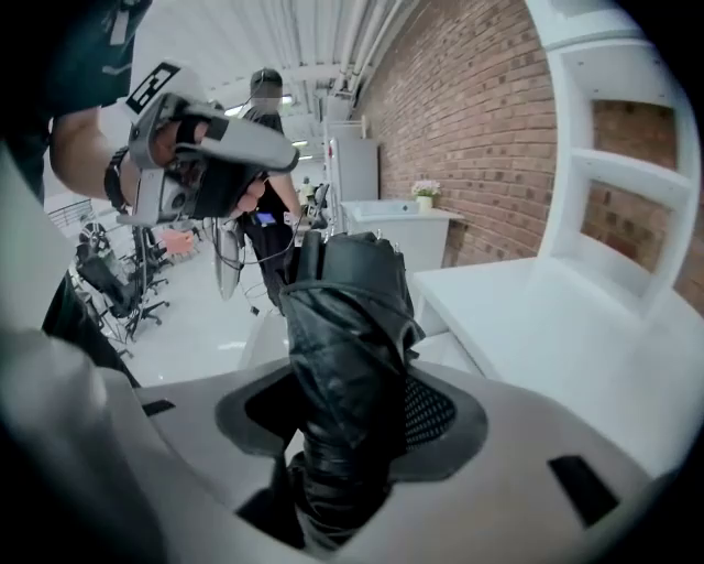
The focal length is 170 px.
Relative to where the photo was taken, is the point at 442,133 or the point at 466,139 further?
the point at 442,133

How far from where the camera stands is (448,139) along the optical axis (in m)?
0.751

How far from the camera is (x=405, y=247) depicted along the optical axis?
849mm

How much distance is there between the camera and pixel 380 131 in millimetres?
1678

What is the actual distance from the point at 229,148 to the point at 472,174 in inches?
40.81

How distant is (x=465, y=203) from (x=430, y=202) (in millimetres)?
285

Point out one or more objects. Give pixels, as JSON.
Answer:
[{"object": "folded black umbrella", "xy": [345, 354]}]

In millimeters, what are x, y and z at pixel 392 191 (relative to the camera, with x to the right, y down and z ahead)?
(452, -976, 1731)

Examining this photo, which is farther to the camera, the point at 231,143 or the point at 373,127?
the point at 373,127

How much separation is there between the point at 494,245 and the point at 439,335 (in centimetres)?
70.0

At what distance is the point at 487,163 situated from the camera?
562 millimetres

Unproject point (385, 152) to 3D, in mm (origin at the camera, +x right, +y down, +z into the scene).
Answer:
(393, -1477, 1673)

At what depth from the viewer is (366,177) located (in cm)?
193.1

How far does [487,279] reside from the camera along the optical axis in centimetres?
20.9

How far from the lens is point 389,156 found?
1.590 meters

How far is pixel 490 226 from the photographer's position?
653 mm

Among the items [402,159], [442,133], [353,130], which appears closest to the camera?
[442,133]

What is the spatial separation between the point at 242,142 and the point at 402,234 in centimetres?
80.7
